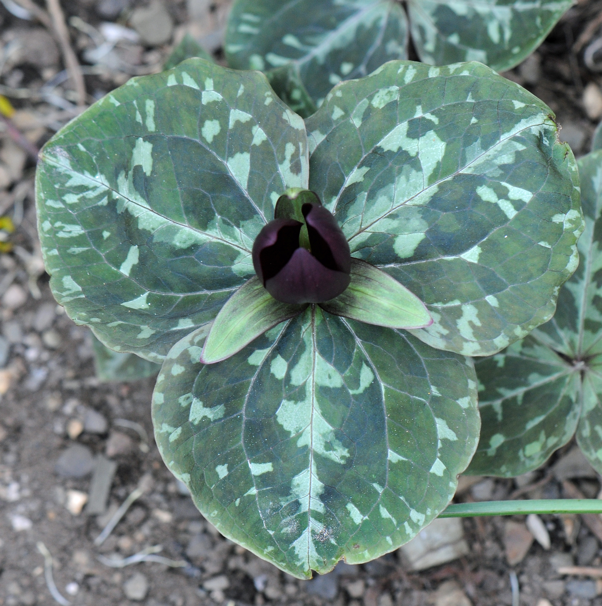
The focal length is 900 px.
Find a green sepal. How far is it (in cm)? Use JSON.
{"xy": [378, 300], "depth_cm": 24.4}
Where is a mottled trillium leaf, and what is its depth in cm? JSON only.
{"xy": [318, 437], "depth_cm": 25.4}
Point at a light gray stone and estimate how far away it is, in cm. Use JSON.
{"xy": [436, 544], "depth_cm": 33.3}
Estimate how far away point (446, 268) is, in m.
0.252
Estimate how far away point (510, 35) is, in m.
0.326
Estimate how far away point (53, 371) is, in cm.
36.7
